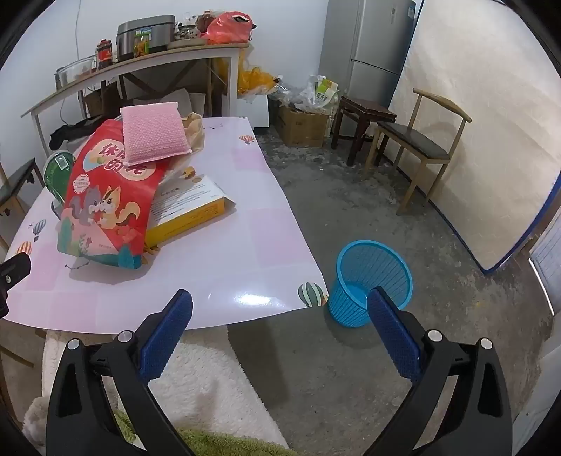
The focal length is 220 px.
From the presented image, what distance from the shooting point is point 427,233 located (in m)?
1.009

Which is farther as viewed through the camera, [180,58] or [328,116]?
[328,116]

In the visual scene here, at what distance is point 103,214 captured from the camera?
0.170 m

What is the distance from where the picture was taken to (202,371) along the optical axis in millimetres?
162

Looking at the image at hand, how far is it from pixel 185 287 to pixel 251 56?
6.953 ft

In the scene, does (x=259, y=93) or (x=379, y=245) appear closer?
(x=379, y=245)

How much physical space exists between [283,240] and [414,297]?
763 mm

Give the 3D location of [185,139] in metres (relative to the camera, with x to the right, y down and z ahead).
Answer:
(-0.116, -0.116, 0.234)

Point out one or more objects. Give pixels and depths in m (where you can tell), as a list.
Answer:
- fridge (375, 45)
- yellow box (189, 207): 0.239 m
- red bag (105, 200): 0.172 m
- pink sponge (154, 132): 0.209 m
- blue waste basket (371, 280): 0.689 m

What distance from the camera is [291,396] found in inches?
18.89

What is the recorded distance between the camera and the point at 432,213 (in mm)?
1154

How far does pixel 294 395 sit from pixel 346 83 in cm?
193.1

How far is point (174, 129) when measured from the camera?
0.737 feet

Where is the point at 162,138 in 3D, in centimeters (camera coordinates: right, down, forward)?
(-14.0, -11.2, 21.4)

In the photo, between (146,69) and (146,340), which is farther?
(146,69)

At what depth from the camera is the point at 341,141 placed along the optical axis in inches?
66.48

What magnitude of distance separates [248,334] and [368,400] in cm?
44.0

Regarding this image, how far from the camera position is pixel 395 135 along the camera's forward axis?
0.930 m
